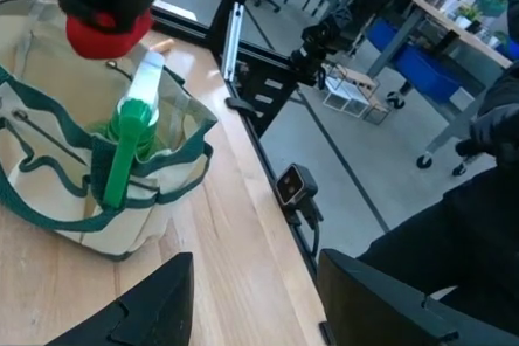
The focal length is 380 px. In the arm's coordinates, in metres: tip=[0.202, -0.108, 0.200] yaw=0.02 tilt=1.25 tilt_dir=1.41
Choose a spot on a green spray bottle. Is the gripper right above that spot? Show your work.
Green spray bottle: pixel (125, 142)
Spot straight below the gripper: below the picture
Gap right in the picture ≈ -0.042 m
Gap up in the picture ≈ 0.108 m
Picture right, in the arm's axes = (cos(yaw), sin(yaw)) = (cos(0.02), sin(0.02)) = (1.000, 0.020)
Picture up, in the arm's axes = (-sin(yaw), cos(yaw)) = (-0.020, 1.000)
Move = gap right × picture right + gap up × picture up = -0.042 × (1.000, 0.020) + 0.108 × (-0.020, 1.000) = (-0.044, 0.107) m
Target = tip + move = (0.202, -0.108) + (-0.044, 0.107) = (0.158, -0.001) m
Distance to move = √((-0.044)² + 0.107²) = 0.116 m
Lined up (within 0.02 m)? 0.116 ≥ 0.02, so no
